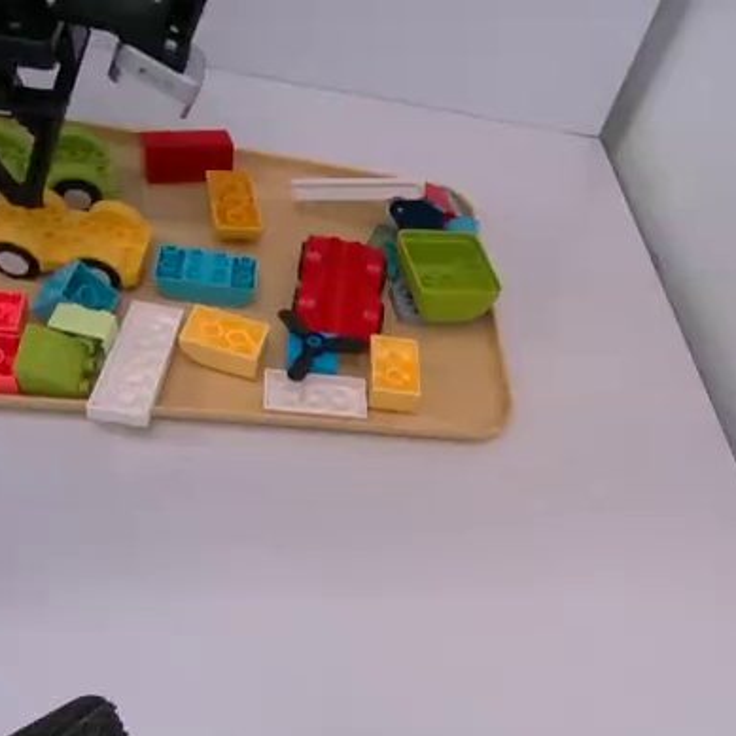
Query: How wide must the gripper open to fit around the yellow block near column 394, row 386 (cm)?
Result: 3.1 cm.
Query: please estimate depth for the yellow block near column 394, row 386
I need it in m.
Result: 0.480 m.
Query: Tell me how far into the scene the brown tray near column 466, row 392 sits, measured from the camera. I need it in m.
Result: 0.525 m.
